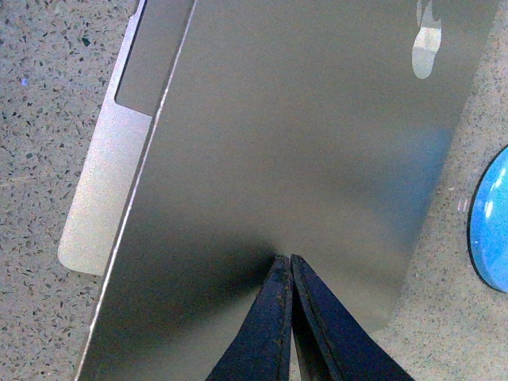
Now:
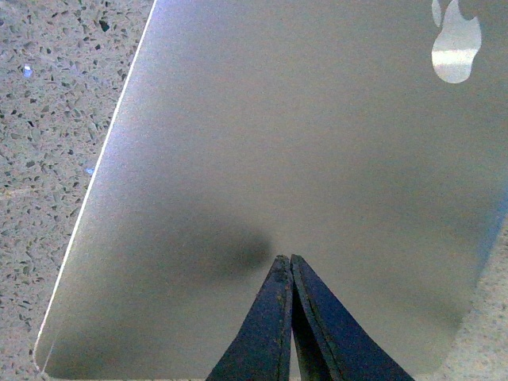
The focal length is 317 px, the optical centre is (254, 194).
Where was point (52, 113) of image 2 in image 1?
[46, 113]
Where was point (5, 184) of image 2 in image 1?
[9, 173]
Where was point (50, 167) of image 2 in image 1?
[45, 158]
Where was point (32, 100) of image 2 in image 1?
[28, 104]
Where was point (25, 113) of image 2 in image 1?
[23, 114]
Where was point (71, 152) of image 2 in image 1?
[62, 145]
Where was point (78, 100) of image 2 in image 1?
[66, 102]
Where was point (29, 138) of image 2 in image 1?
[27, 135]
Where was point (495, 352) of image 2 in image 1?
[440, 310]
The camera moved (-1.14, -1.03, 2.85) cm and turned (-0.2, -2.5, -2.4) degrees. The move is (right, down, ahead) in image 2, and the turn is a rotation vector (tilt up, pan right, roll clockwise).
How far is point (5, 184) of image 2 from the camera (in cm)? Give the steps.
In image 1: (9, 173)
Lens distortion: small
Without the rotation = (9, 173) rotated by (0.2, 2.5, 2.4) degrees = (31, 163)
Disparity in x = 31 - 5 = 26 px
Pixels from centre = 31 - 254 = -223 px
Depth = (focal length * move right - pixels from centre * move ahead) / disparity = (317 * (-1.14) - (-223) * 2.85) / 26 = (-361.38 - (-635.55)) / 26 = 274.17 / 26 = 10.5 cm
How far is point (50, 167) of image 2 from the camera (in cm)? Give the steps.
In image 1: (45, 158)
Lens distortion: small
Without the rotation = (45, 158) rotated by (0.2, 2.5, 2.4) degrees = (66, 150)
Disparity in y = 150 - 167 = -17 px
Pixels from centre = 150 - 194 = -44 px
Depth = (focal length * move down - pixels from centre * move ahead) / disparity = (317 * (-1.03) - (-44) * 2.85) / (-17) = (-326.51 - (-125.4)) / (-17) = -201.11 / (-17) = 11.8 cm
